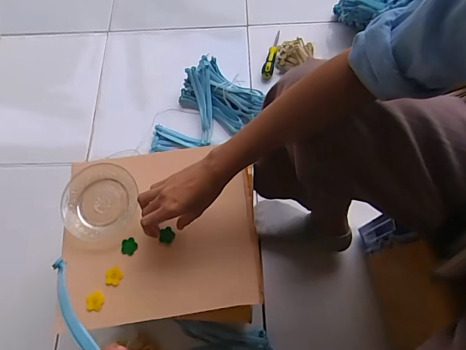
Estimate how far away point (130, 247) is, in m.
0.519
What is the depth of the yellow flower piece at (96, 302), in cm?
48.8
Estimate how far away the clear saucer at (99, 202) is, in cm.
53.9
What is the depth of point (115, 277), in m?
0.493
